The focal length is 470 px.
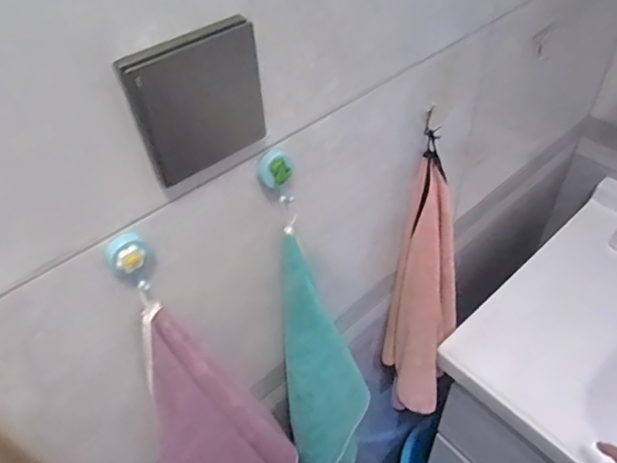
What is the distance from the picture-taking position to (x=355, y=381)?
1.954ft

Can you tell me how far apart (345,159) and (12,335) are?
0.306 m

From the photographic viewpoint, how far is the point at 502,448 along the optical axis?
77.2cm

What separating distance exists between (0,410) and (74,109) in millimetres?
219

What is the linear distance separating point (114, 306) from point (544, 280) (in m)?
0.769

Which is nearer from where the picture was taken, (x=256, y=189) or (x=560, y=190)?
(x=256, y=189)

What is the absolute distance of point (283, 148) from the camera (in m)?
0.380

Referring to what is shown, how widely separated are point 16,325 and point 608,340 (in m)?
0.872

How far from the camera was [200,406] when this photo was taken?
0.418 metres

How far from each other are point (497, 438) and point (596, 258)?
0.356m

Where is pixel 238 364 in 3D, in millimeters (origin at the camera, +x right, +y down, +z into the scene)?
(-71, 136, 479)

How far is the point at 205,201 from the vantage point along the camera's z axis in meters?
0.359

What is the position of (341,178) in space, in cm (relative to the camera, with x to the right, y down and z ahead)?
(3.3, -5.3, 46.5)

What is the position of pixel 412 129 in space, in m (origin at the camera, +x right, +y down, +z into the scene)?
(0.112, -0.110, 0.506)

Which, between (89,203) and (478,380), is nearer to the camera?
(89,203)

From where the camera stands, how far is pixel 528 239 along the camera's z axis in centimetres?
104.6

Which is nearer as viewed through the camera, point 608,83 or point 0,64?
point 0,64

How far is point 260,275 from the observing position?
44.2 cm

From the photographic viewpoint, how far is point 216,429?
0.449 meters

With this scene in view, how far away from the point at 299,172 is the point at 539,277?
25.37 inches

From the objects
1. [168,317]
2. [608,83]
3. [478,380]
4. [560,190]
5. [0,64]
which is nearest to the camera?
[0,64]

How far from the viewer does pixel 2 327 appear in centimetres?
29.8

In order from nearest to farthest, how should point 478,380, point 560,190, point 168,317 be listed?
point 168,317
point 478,380
point 560,190
